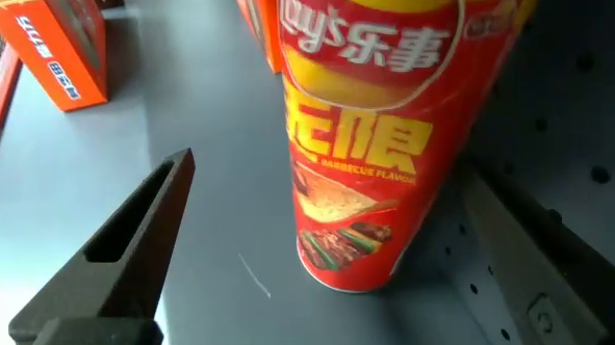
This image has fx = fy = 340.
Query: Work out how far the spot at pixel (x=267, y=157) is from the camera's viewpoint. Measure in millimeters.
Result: approximately 277 mm
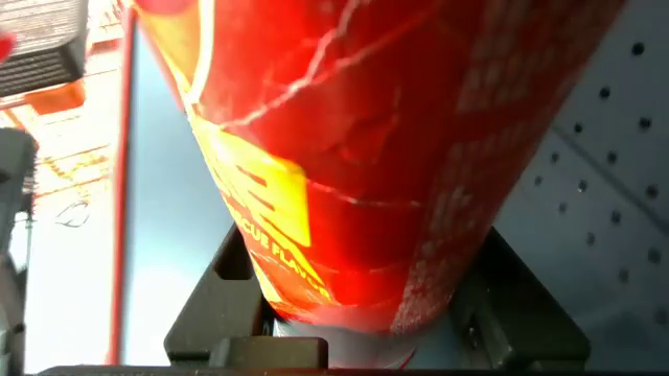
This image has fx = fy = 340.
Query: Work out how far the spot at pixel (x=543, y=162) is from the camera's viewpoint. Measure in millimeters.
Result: approximately 234 mm
